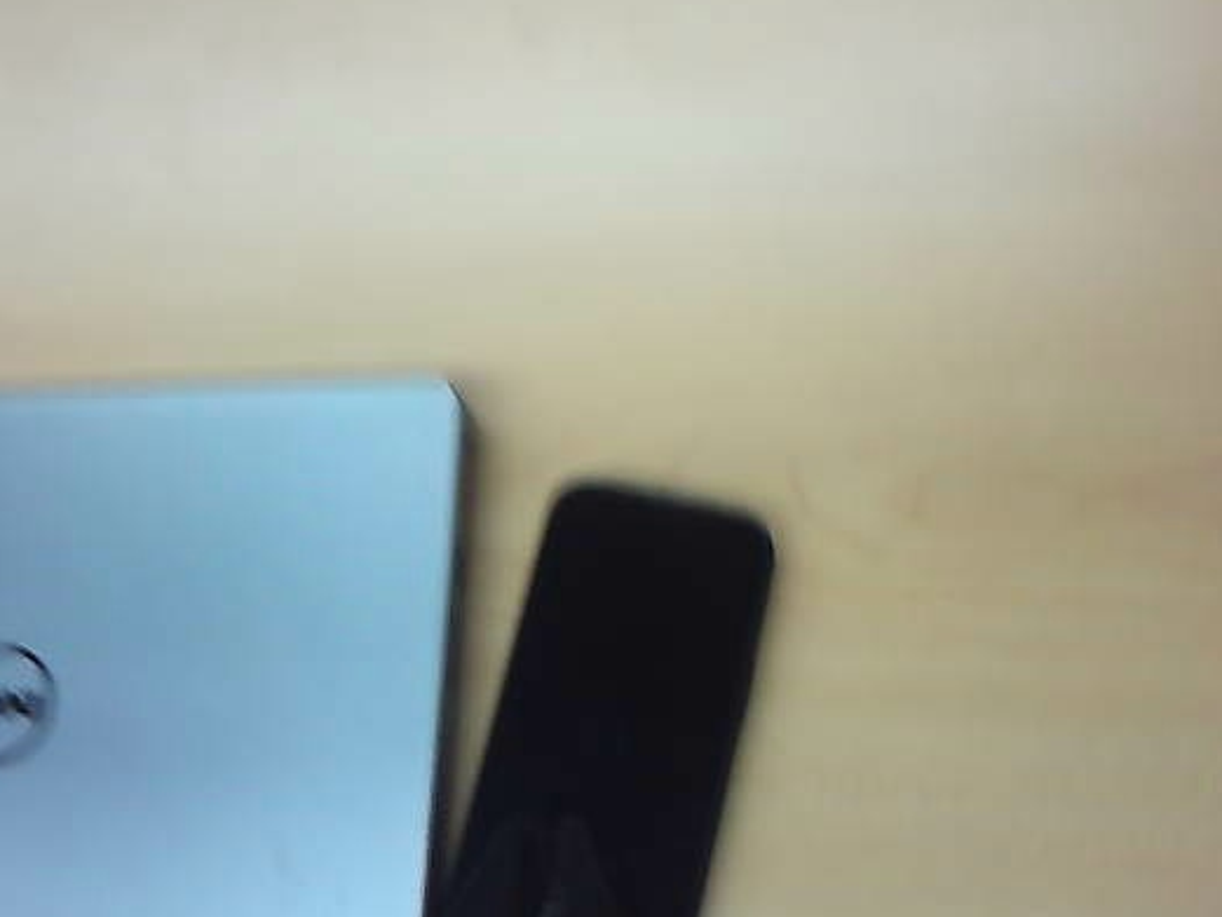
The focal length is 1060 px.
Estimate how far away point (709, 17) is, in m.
0.416
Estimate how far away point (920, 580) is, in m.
0.354
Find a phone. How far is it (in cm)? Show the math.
Position in the image: (648, 690)
Endpoints: (498, 713), (727, 766)
Size in the image = √((727 - 498)² + (766 - 713)²) = 235 px
Actual size ≈ 7.8 cm
Distance from the camera = focal length · actual size / size in the image = 1060 · 7.8 / 235 = 35.2 cm
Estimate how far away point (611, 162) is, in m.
0.410
